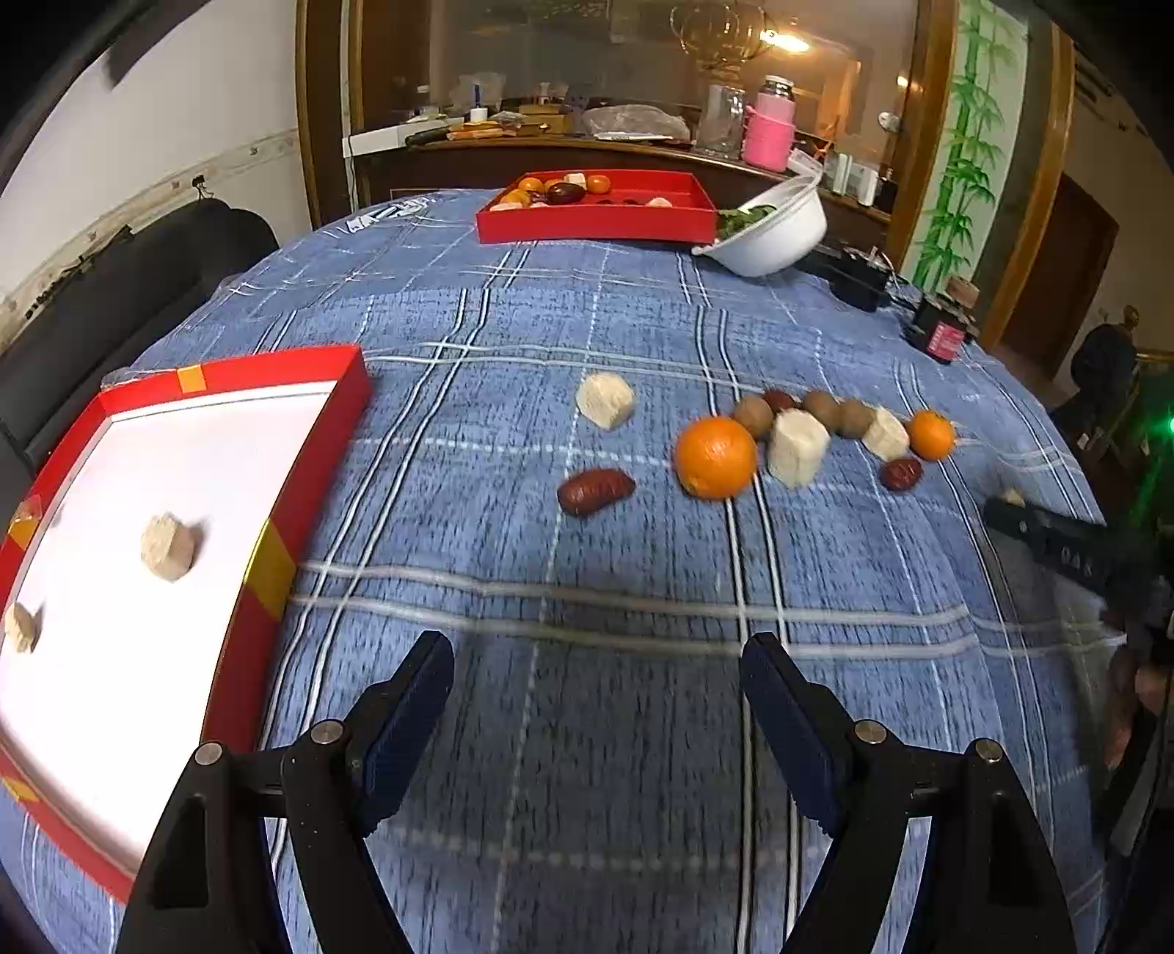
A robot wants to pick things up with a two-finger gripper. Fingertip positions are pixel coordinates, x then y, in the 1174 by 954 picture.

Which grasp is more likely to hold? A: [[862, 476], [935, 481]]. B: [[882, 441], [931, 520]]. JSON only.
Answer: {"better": "A", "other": "blocked"}

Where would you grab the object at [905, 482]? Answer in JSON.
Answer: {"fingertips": [[853, 474], [940, 481]]}

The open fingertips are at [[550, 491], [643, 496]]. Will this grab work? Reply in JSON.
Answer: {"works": false, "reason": "slips"}

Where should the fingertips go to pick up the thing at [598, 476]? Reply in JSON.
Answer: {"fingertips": [[570, 466], [626, 524]]}

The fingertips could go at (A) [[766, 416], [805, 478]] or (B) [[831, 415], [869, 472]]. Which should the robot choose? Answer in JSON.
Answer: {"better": "A", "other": "misses"}

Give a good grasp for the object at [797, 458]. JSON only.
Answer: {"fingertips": [[749, 420], [842, 471]]}

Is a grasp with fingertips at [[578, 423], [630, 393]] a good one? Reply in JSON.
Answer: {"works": true}

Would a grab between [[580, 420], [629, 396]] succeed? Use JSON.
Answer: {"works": true}

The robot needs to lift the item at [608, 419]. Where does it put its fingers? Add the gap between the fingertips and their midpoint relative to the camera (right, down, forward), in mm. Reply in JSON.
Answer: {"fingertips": [[562, 435], [643, 385]], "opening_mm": 58, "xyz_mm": [8, -53, 209]}

